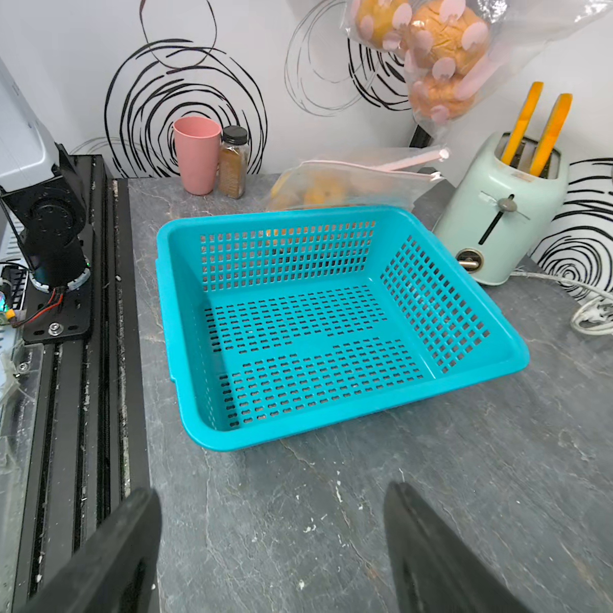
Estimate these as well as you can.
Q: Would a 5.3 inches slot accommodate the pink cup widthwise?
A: Yes
